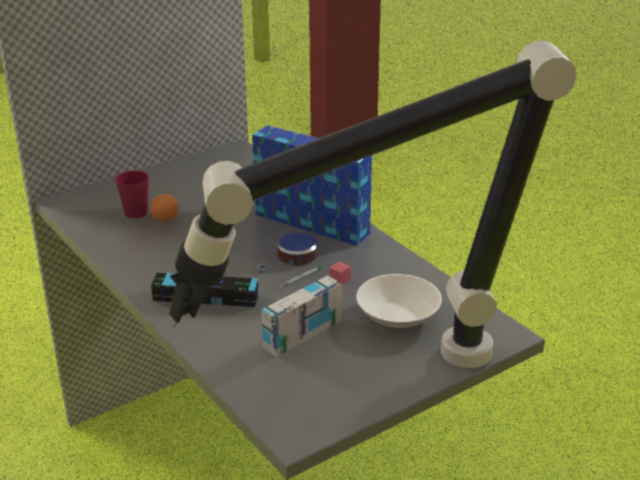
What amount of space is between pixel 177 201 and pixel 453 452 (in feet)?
3.259

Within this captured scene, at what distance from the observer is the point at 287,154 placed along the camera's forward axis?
1500mm

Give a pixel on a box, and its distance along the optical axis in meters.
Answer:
(319, 197), 2.132 meters

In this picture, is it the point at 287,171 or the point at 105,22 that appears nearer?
the point at 287,171

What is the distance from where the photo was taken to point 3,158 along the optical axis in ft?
13.407

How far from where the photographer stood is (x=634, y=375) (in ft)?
9.352

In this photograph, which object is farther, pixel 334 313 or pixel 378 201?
pixel 378 201

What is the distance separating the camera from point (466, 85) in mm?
1518

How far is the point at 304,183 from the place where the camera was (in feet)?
7.009

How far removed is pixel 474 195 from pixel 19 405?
1.873 m

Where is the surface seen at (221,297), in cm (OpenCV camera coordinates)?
(-19.3, 11.3, 193.9)

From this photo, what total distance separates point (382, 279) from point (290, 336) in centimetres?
25.1

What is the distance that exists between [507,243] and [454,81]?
4.952 ft

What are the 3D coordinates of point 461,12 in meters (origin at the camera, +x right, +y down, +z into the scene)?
(0.812, -1.305, 5.670)

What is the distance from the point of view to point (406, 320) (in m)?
1.895

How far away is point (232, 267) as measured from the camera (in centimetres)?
206.8

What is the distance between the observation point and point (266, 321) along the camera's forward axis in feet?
5.863

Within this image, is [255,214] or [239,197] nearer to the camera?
[239,197]
